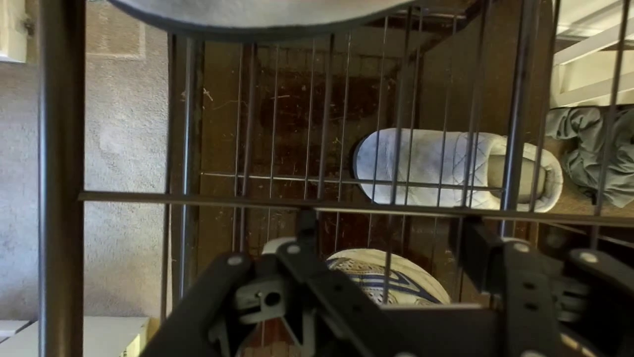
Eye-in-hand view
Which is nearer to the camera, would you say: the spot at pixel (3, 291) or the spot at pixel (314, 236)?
the spot at pixel (314, 236)
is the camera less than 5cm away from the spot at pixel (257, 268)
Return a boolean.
false
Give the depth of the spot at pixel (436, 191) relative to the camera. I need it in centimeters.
40.6cm
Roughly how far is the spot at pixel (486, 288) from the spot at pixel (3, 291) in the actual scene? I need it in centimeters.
155.7cm
